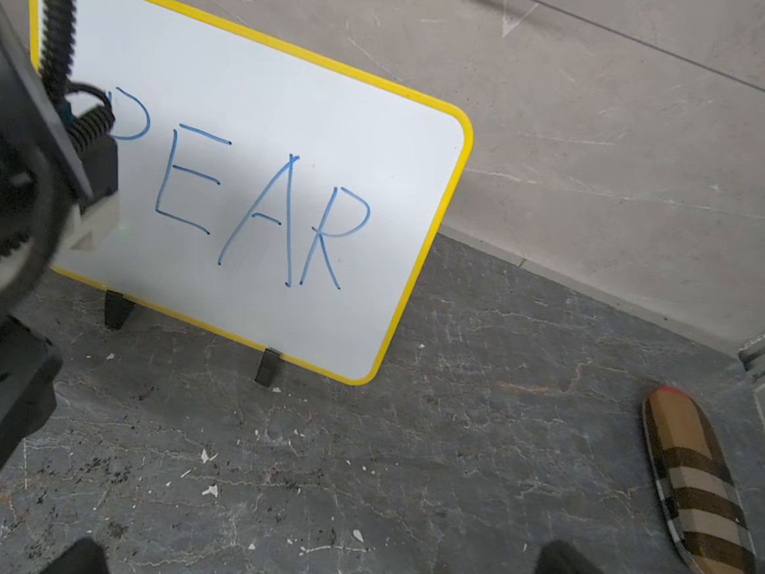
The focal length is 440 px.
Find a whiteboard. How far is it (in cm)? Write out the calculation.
Position in the image: (293, 166)
Edge pixels: (176, 316), (280, 41)
Size in the image = sqrt((280 - 176)**2 + (316 - 41)**2) = 294 px
True size ~ 21.1 cm
Depth = focal length * true size / size in the image = 440 * 21.1 / 294 = 31.6 cm
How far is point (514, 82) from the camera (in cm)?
43.6
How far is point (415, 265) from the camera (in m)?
0.32
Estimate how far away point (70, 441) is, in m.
0.32
